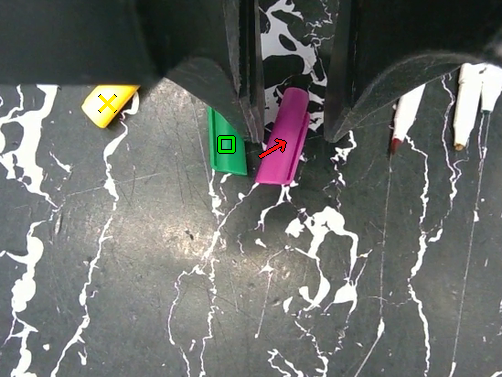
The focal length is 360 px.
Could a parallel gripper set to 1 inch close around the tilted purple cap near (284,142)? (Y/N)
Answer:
Y.
